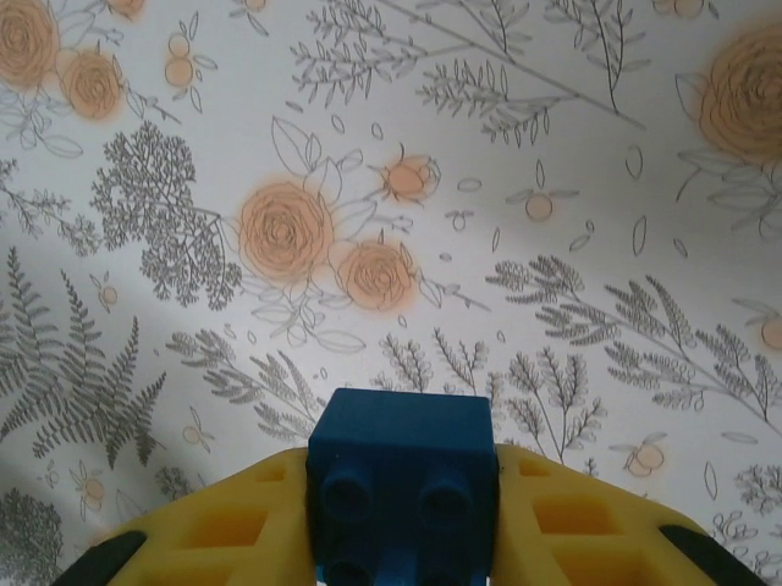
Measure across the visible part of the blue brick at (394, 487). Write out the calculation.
Actual size: about 3.2 cm
Edge pixels: (308, 487), (496, 487)
Apparent size = 496 - 308 = 188 px
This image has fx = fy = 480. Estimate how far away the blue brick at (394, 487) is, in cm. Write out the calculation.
Distance = focal length * actual size / apparent size = 480 * 3.2 / 188 = 8.2 cm
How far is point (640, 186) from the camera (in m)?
0.160
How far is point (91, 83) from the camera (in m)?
0.201
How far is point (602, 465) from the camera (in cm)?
17.7
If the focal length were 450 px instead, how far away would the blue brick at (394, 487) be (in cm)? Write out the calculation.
Distance = focal length * actual size / apparent size = 450 * 3.2 / 188 = 7.7 cm
